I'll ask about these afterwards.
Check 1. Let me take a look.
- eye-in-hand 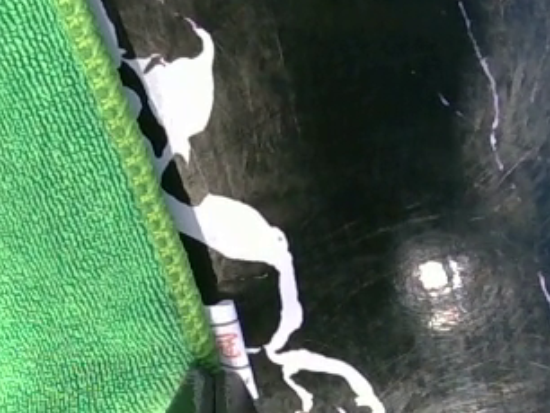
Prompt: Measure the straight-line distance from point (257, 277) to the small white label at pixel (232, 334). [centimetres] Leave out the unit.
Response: 1.5

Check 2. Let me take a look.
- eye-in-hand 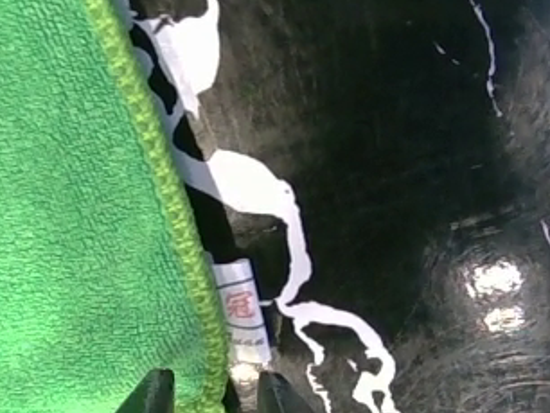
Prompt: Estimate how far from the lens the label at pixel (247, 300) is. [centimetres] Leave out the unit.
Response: 15.4

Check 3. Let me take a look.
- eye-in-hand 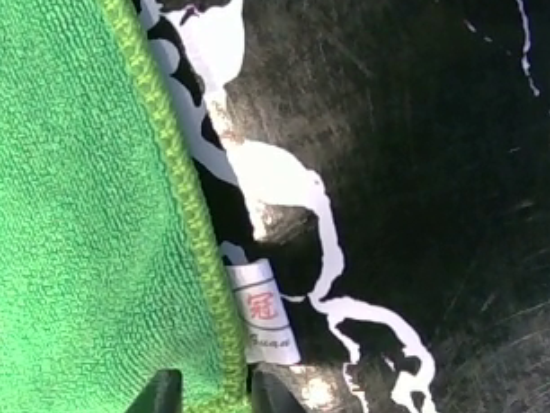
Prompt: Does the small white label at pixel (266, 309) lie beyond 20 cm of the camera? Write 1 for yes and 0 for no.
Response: 0

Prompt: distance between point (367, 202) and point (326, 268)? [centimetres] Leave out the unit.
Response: 1.7

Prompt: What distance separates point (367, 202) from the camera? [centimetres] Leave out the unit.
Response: 14.0

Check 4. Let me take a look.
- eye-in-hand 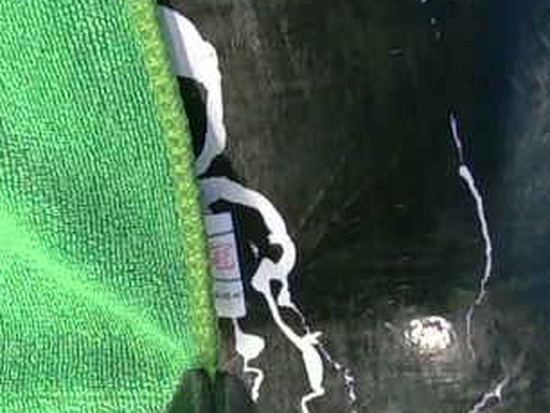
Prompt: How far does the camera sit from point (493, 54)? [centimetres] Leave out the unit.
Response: 14.0

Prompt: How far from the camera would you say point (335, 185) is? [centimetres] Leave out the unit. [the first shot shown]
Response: 13.4

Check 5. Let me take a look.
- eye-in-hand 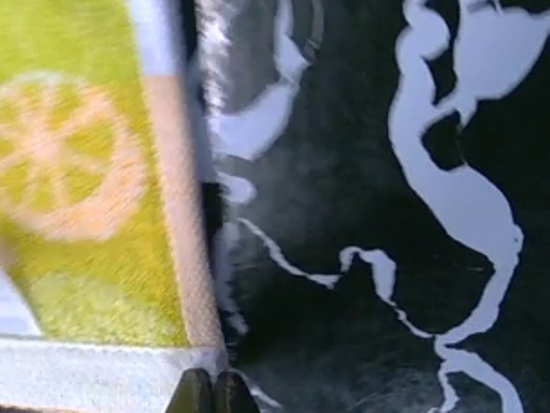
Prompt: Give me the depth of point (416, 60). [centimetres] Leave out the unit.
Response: 12.1

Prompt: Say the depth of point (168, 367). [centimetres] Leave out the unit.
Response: 15.2

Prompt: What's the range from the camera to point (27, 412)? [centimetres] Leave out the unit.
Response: 18.1

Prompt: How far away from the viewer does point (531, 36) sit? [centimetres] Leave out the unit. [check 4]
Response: 13.8

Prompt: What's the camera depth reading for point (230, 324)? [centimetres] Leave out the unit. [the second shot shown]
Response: 15.7

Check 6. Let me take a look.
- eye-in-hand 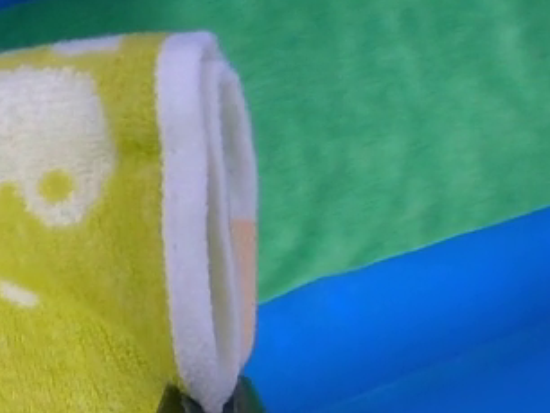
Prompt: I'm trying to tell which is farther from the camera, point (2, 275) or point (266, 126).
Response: point (266, 126)

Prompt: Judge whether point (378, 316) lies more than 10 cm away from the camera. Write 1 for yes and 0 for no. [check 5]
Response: 1

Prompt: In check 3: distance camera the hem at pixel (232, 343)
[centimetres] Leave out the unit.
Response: 15.0

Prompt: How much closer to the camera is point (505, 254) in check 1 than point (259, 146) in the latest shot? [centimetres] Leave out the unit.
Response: 16.8

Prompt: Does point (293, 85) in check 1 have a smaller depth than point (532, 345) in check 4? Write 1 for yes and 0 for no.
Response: 1

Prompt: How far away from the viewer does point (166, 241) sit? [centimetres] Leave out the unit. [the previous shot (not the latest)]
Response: 14.1

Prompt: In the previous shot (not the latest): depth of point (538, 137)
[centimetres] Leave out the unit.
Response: 12.0

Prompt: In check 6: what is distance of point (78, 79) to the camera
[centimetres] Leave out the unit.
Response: 13.6

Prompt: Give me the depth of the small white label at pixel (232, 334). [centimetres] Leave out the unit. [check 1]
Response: 14.6

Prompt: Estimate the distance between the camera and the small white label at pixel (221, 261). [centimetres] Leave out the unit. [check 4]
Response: 16.0

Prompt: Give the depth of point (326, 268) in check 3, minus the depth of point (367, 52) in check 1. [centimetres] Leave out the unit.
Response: 2.1

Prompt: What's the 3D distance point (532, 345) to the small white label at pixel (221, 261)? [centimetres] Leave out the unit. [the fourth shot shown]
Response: 7.1

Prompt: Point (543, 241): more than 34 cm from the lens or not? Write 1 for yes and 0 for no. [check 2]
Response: 0

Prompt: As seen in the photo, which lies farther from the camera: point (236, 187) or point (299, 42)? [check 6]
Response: point (299, 42)

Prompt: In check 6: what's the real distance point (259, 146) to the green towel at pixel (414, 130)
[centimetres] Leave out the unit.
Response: 7.1

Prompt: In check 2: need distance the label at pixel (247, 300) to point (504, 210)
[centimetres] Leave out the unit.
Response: 5.6

